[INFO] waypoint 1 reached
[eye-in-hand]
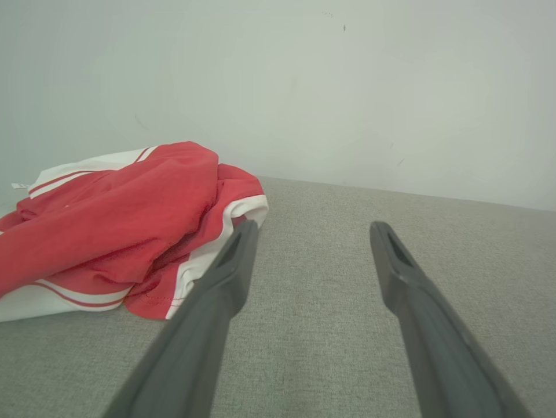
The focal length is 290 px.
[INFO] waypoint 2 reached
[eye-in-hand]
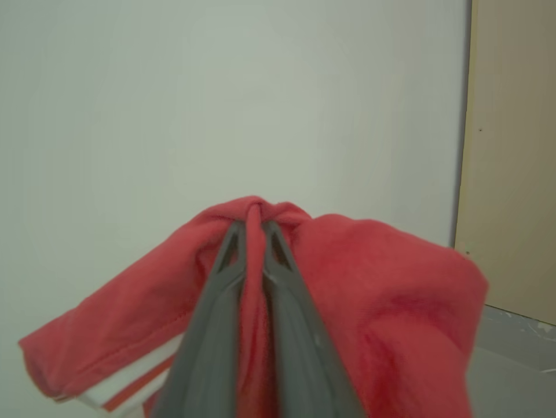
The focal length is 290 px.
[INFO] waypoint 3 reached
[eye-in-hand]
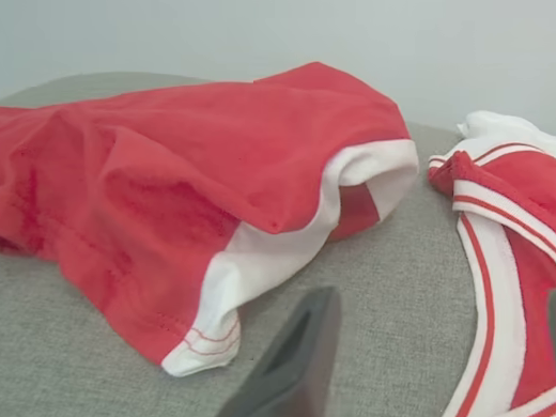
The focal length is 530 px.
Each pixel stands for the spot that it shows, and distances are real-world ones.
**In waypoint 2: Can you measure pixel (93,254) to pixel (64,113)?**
179 mm

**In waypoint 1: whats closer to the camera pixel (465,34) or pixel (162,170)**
pixel (162,170)

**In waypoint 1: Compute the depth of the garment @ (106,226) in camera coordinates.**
206 mm

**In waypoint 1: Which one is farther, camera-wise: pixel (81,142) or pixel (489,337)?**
pixel (81,142)

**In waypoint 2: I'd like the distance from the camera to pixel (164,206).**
403 mm

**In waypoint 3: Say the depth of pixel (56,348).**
214 mm

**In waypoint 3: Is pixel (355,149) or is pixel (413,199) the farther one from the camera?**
pixel (413,199)

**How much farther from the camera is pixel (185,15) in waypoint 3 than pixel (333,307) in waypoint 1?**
373 mm

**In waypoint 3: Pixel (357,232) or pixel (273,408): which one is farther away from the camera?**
pixel (357,232)

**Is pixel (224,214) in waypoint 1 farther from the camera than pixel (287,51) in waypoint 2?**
no

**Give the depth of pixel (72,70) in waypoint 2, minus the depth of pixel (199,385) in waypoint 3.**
108 mm

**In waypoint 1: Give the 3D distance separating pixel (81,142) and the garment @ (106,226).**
577 mm

